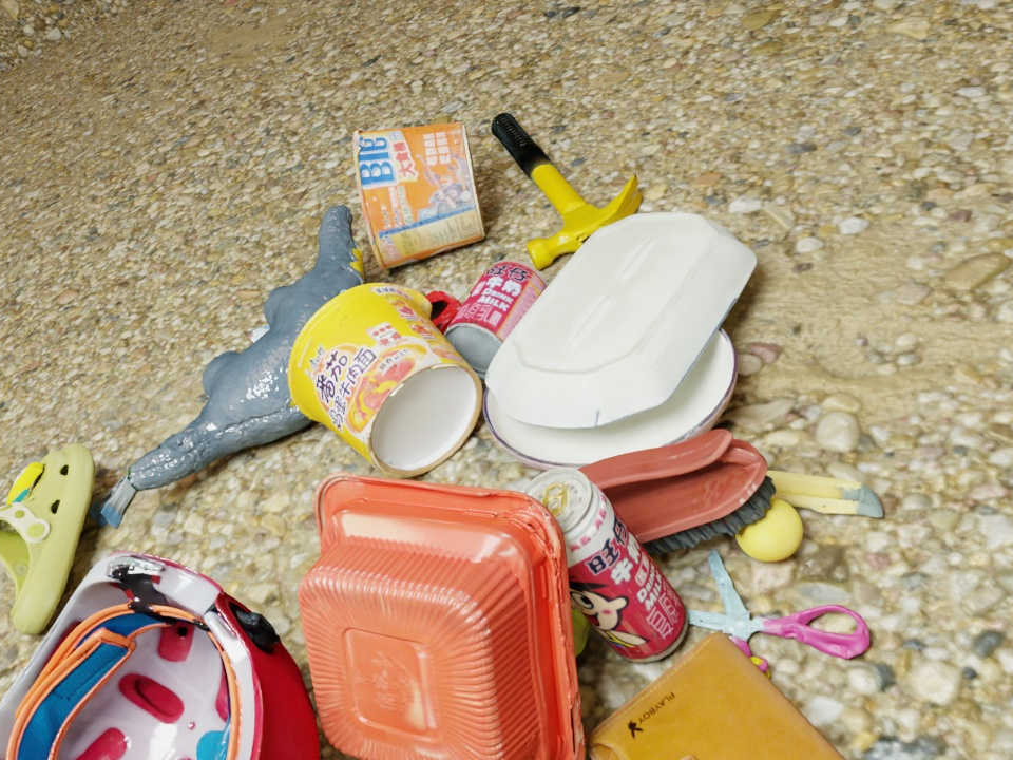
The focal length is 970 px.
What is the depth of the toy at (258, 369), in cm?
89.8
